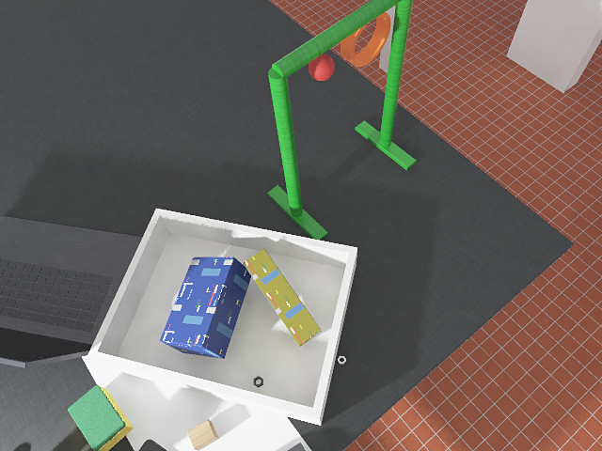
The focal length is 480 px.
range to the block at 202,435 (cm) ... 77.3
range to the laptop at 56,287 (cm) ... 94.1
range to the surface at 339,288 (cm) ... 91.3
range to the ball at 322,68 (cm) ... 71.0
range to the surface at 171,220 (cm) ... 94.3
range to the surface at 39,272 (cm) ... 96.1
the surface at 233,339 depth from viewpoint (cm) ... 87.7
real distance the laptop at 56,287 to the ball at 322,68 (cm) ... 66.2
